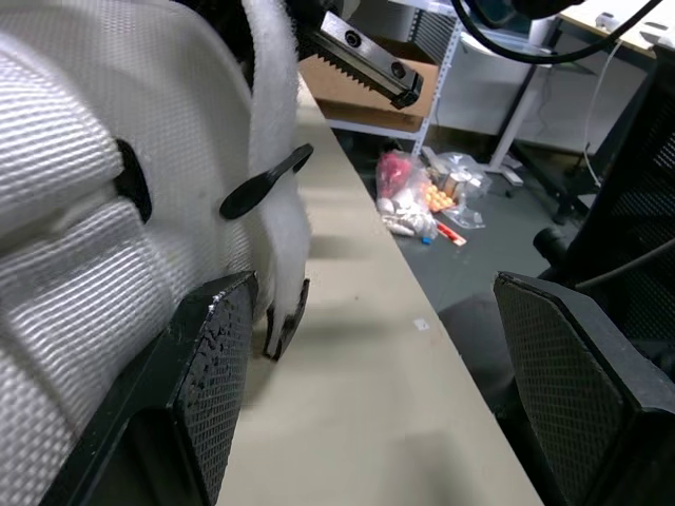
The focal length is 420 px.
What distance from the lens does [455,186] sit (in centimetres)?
164.9

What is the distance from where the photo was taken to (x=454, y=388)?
0.136m

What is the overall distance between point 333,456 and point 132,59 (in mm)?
107

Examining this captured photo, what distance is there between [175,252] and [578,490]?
0.273 ft

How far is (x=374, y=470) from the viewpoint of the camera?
10.8 centimetres

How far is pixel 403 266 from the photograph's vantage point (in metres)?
0.183

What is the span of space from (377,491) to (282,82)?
10.2 centimetres

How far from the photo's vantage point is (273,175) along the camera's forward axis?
0.099 meters

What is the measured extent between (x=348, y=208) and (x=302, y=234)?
0.313ft

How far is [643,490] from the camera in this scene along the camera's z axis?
0.059 meters

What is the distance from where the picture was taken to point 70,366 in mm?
59

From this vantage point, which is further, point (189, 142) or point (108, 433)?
point (189, 142)

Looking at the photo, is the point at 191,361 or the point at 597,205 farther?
the point at 597,205

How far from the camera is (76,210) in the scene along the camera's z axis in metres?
0.064

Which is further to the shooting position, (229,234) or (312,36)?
(312,36)

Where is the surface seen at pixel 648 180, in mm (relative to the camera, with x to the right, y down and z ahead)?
(320, -75, 423)

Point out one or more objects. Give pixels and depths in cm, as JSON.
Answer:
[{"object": "white straps", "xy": [99, 214], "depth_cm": 6.5}]

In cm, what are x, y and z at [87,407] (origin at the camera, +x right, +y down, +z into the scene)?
(-3.7, 2.3, 6.1)
